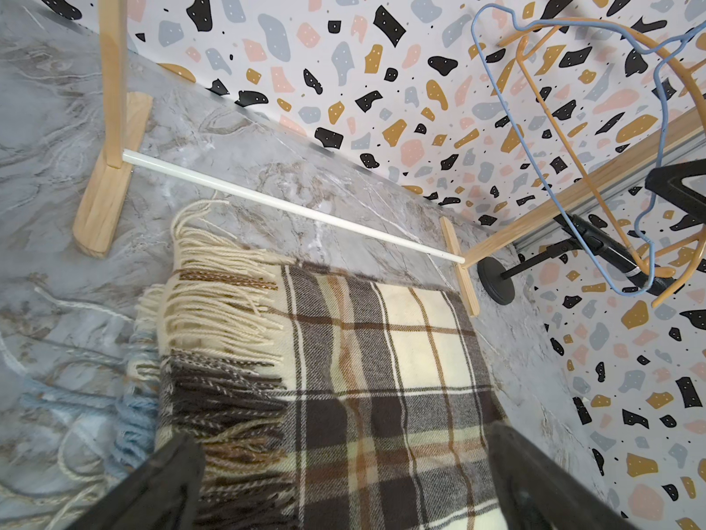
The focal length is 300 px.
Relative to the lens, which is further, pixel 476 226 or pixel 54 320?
pixel 476 226

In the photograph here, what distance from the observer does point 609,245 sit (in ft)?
1.747

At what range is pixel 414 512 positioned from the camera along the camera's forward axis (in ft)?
0.985

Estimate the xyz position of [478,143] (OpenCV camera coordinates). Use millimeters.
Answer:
(257, -232, 625)

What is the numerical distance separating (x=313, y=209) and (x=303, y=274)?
4.35 inches

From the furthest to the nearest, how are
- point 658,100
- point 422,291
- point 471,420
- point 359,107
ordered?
point 658,100 → point 359,107 → point 422,291 → point 471,420

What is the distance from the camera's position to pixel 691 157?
0.654 meters

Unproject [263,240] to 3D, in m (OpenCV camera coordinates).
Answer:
(-0.118, -0.029, 0.387)

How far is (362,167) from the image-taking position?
2.074ft

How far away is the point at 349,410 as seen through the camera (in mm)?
305

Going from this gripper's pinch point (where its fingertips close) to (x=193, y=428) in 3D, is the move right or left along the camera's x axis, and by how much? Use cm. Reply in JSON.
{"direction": "left", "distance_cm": 11.7}

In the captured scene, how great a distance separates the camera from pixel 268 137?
18.74 inches

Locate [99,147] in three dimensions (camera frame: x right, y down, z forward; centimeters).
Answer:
(-27.6, -12.0, 32.1)

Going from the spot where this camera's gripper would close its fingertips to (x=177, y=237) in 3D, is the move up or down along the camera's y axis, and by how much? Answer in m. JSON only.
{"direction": "up", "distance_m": 0.081}

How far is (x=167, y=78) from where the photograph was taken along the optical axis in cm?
41.2

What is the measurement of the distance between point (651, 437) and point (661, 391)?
89 millimetres

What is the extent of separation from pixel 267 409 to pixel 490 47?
0.570m

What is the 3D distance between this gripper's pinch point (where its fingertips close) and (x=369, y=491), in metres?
0.247

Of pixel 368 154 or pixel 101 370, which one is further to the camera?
pixel 368 154

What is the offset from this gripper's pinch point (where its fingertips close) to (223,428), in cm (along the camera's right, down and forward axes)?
(-10.0, 6.8, 13.6)

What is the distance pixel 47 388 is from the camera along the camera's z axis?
0.217 meters

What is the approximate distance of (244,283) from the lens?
30.5 centimetres

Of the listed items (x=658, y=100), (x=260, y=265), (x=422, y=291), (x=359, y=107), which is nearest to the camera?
(x=260, y=265)

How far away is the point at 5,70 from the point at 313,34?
0.345 metres

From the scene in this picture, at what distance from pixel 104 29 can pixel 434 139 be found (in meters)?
0.522

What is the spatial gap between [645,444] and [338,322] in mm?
721

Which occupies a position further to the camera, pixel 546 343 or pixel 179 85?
pixel 546 343
